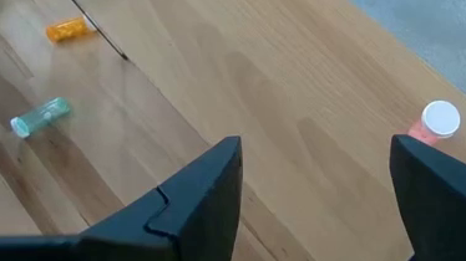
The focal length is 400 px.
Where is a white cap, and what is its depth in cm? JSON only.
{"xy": [441, 113], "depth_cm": 29.3}
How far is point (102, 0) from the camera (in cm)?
40.1
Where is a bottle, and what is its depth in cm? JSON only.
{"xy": [45, 113], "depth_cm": 50.3}
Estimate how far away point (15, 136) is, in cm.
50.2
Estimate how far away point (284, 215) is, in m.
0.326
